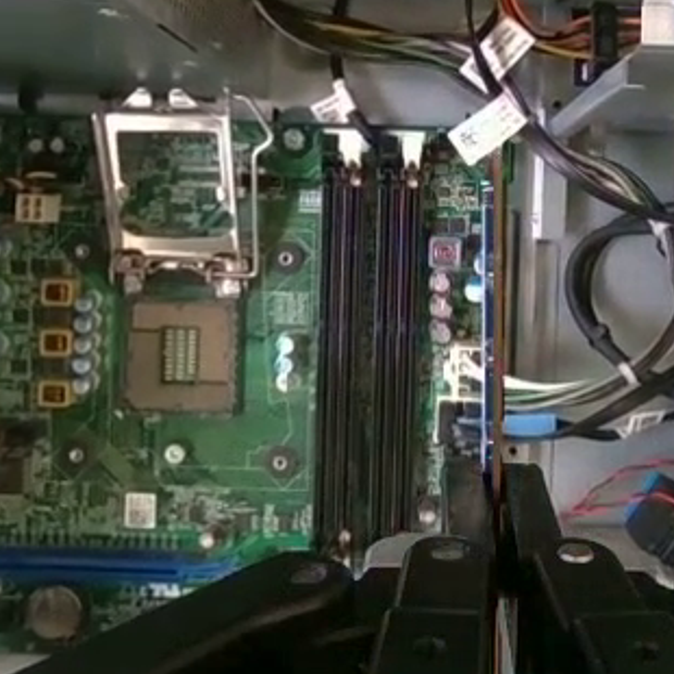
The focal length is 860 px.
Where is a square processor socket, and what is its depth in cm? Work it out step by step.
Pixel: (183, 344)
Endpoints: (129, 357), (238, 357)
Apparent size = 238 - 129 = 109 px
Real size ≈ 4.0 cm
Distance from the camera = focal length * real size / apparent size = 860 * 4.0 / 109 = 31.6 cm
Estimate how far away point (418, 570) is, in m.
0.108
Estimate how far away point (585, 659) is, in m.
0.086
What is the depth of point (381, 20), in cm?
32.5
